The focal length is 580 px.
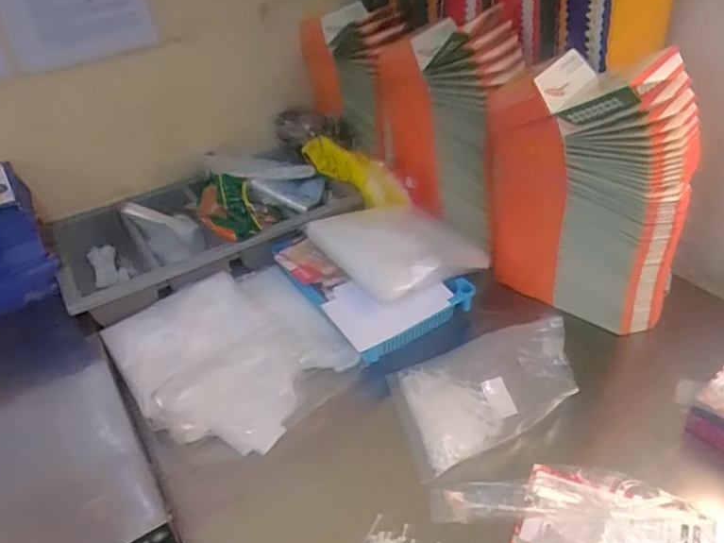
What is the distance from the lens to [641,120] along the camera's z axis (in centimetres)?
61.4

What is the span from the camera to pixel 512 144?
75.2cm

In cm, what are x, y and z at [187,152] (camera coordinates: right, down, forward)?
(-31.7, -21.7, 107.9)

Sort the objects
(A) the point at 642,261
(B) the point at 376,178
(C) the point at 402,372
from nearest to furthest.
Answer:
(A) the point at 642,261, (C) the point at 402,372, (B) the point at 376,178

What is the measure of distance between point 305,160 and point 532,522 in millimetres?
738

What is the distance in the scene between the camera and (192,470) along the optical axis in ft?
2.406

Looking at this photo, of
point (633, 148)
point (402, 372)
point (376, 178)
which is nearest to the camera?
point (633, 148)

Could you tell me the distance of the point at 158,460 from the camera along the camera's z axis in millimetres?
740

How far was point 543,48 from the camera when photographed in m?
0.785

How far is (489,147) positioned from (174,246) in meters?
0.572

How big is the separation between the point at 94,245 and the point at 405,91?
62.7 centimetres

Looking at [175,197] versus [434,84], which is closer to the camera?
[434,84]

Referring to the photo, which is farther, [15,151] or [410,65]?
[15,151]

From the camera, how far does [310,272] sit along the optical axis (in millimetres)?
930

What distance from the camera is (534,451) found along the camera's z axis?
717mm

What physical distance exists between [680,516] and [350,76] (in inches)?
34.92

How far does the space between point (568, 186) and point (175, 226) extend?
674 mm

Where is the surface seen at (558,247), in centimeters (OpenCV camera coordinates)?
(28.2, -3.4, 81.0)

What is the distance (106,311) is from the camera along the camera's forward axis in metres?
0.902

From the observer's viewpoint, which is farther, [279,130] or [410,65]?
[279,130]

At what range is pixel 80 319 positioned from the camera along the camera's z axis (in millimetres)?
886

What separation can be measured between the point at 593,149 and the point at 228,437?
0.564 meters

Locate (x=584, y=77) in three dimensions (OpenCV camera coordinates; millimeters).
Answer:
(279, -243, 706)
